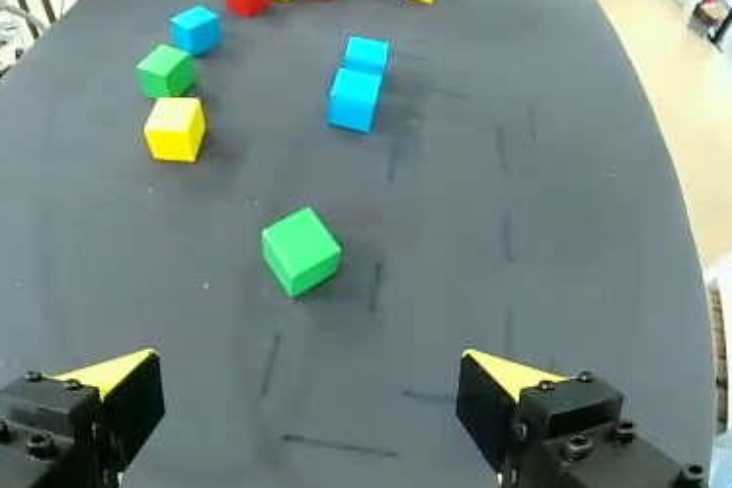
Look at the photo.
- Please determine how far apart the green cube at <166, 71> and the blue cube at <354, 98> are. Use inches. A rough figure will do. Format: JSON
- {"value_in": 5}
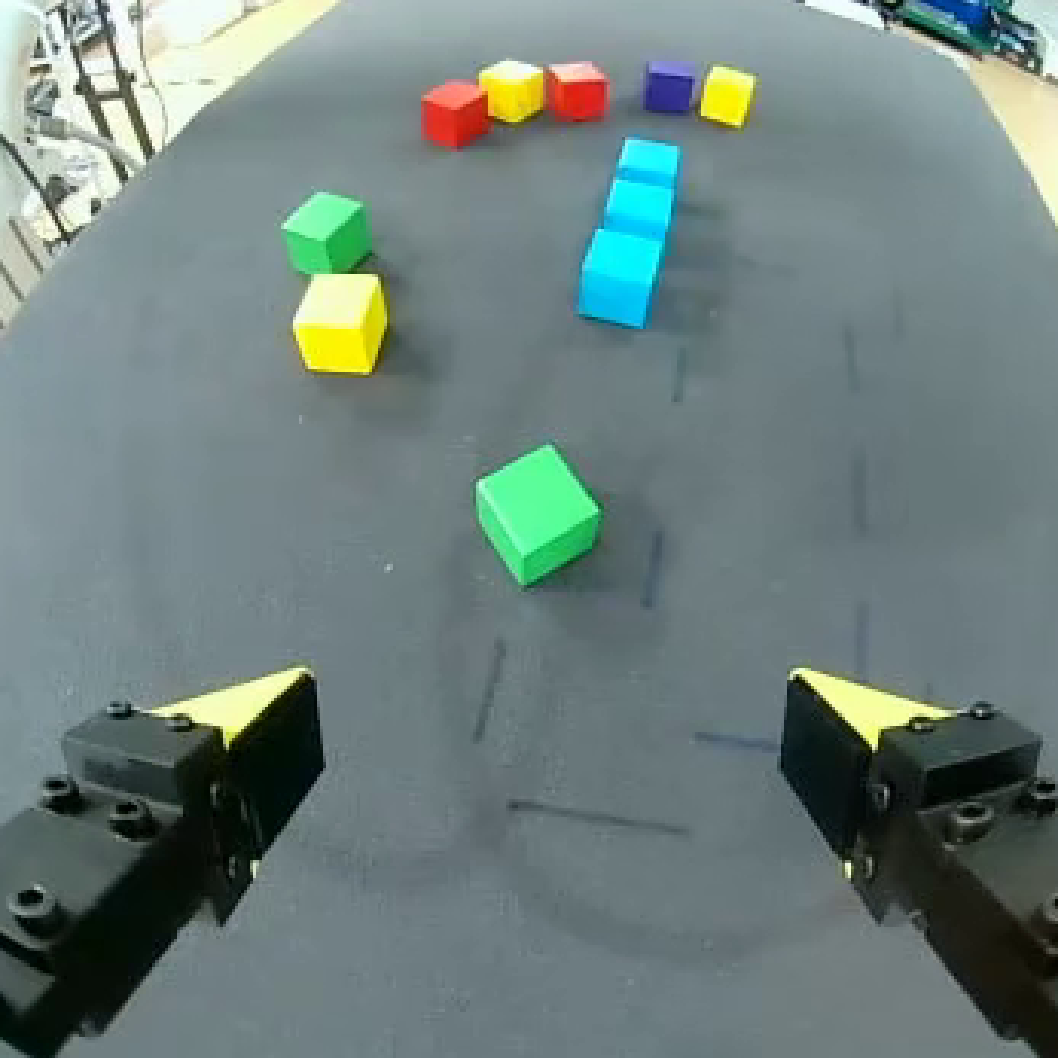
- Please determine how far apart the green cube at <327, 239> and the yellow cube at <343, 315> are. Use inches. A rough figure will do. Format: JSON
- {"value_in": 2}
